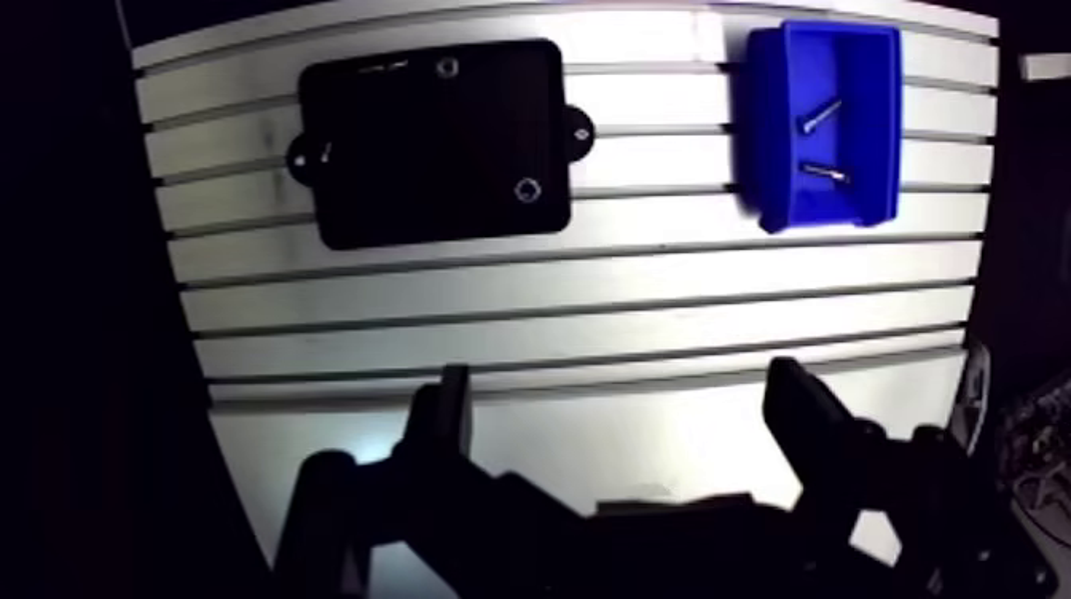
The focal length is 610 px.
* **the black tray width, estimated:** 152 mm
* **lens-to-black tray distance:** 458 mm
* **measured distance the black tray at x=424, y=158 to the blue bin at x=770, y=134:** 266 mm
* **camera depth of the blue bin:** 422 mm
